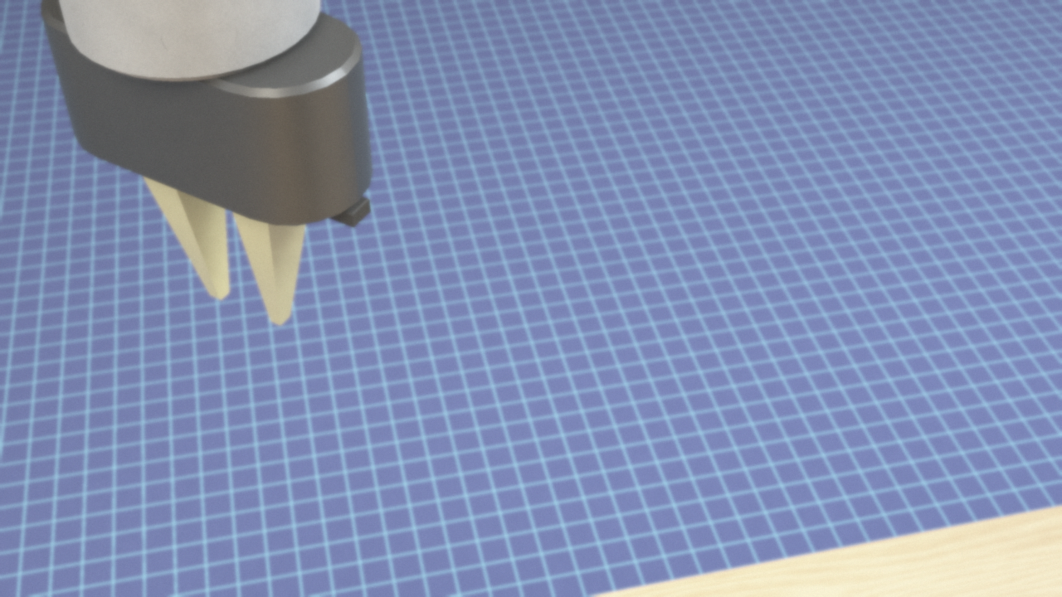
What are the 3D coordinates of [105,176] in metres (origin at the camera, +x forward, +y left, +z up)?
(1.877, 0.627, 0.181)

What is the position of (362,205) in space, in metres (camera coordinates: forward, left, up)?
(0.394, 0.052, 0.029)

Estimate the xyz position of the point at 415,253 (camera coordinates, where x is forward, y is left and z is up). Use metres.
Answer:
(1.754, 0.160, 0.062)

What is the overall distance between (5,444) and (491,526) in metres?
0.584

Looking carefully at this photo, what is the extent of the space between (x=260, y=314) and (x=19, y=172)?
1.660 ft

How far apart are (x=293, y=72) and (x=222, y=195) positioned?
0.049m

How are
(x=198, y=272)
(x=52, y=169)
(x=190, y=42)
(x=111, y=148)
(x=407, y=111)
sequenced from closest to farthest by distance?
(x=190, y=42) < (x=111, y=148) < (x=198, y=272) < (x=52, y=169) < (x=407, y=111)

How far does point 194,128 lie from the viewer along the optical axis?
14.61 inches

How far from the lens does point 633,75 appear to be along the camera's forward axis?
209.6 cm

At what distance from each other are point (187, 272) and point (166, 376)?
19.6 cm

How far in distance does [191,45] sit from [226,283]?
134mm

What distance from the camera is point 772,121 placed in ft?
6.563

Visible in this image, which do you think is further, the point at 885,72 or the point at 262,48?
the point at 885,72

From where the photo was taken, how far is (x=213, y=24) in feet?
1.120

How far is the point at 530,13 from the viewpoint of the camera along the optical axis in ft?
7.351

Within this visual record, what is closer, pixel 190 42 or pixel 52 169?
pixel 190 42

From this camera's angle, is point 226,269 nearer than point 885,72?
Yes

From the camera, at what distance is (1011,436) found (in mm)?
1515

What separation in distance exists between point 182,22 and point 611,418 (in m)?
1.226

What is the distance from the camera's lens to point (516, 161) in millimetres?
1915

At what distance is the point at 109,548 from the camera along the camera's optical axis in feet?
4.534

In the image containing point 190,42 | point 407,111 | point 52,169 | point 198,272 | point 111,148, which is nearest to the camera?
point 190,42

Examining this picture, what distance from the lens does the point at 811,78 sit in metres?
2.094
